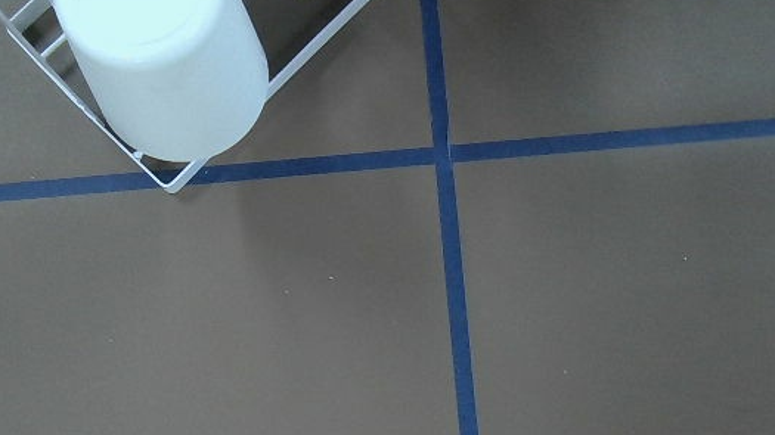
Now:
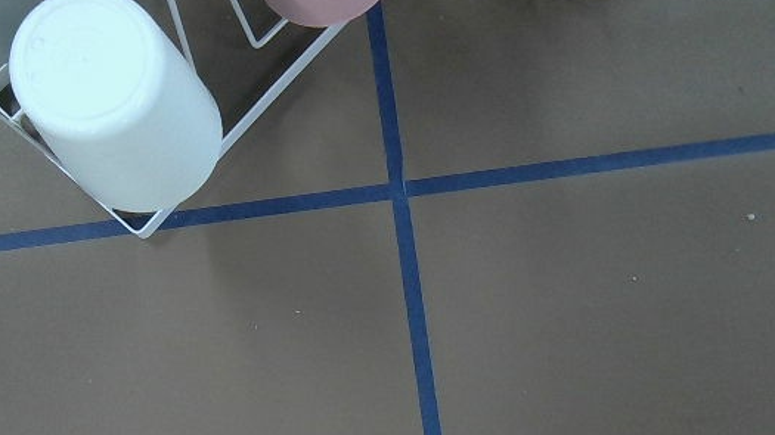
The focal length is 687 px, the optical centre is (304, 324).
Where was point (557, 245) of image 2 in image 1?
[606, 220]
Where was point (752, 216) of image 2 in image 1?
out of view
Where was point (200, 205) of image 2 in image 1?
[232, 161]
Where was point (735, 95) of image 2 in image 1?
out of view
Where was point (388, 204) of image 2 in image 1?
[431, 169]
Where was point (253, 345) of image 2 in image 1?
[282, 311]
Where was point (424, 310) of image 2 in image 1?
[464, 282]
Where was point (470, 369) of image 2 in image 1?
[509, 346]
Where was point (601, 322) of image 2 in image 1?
[649, 303]
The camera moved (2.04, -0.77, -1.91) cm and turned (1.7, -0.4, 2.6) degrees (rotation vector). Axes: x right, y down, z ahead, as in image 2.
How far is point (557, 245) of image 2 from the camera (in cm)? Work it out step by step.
In image 1: (606, 220)
Lens distortion: small
Corrected for the turn = (606, 220) rotated by (-1.7, 0.4, -2.6) degrees = (606, 227)
Parallax in x = 606 - 557 = 49 px
Pixels from centre = 606 - 304 = 302 px
Depth = (focal length * move right - pixels from centre * move ahead) / parallax = (687 * 2.04 - 302 * (-1.91)) / 49 = (1401.48 - (-576.82)) / 49 = 1978.3 / 49 = 40.4 cm
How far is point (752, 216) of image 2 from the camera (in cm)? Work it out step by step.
In image 1: out of view, so can't triangulate
Estimated depth: about 39.1 cm
